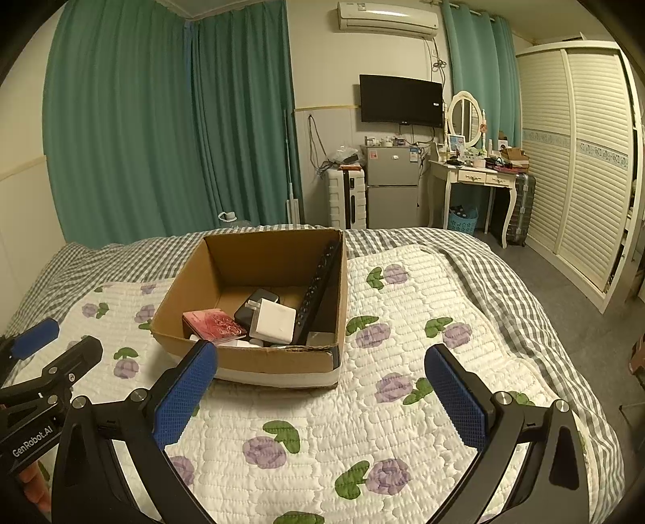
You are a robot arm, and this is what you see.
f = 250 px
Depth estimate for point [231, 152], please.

2.00 metres

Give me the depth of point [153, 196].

1.33 metres

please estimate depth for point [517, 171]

1.50 metres

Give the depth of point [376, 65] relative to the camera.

1.54 metres

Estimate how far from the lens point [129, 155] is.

1.03 metres

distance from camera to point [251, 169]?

2.09 metres

